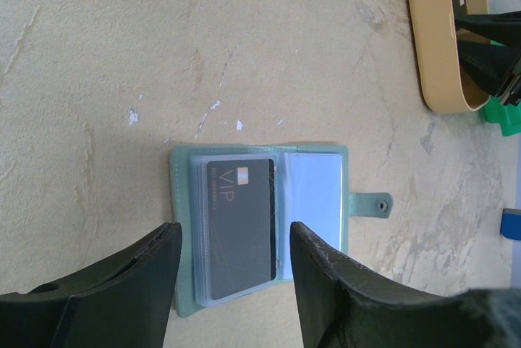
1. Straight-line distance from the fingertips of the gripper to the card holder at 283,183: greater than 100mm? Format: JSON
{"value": false}
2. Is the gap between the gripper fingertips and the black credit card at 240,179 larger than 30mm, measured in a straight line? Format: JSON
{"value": true}
